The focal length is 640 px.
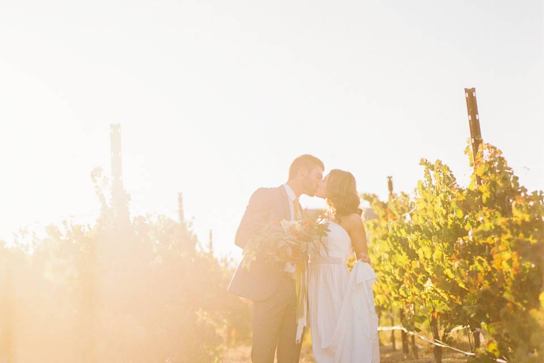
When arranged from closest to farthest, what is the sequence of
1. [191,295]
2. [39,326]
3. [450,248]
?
1. [450,248]
2. [39,326]
3. [191,295]

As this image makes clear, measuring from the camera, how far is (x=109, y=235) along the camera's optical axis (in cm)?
1052

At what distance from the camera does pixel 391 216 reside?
14.2 meters

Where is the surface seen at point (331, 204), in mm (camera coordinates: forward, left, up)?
(6738, -624, -242)

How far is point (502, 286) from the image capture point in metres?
6.39

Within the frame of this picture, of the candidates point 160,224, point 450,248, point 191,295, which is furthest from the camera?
point 160,224

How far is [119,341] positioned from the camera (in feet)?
32.2

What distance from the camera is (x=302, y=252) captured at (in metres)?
6.05

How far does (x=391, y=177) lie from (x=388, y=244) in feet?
13.1

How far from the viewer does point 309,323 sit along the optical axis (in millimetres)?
6707

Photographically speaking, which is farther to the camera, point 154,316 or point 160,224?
point 160,224

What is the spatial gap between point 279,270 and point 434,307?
3.69 metres

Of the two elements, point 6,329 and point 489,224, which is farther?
point 6,329

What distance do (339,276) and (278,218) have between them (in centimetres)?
91

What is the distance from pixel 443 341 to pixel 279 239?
4.37 meters

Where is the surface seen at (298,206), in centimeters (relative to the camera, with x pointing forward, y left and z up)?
(657, -27, -25)

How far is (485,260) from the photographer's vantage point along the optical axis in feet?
22.4

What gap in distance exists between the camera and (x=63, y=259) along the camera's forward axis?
9969 millimetres

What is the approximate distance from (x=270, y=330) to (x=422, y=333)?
14886 mm

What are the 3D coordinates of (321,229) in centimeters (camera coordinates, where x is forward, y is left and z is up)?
(617, -47, -46)

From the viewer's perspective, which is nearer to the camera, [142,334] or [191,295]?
[142,334]

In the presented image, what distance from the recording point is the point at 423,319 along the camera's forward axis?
8.89 metres

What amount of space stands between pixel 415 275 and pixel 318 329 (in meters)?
4.24
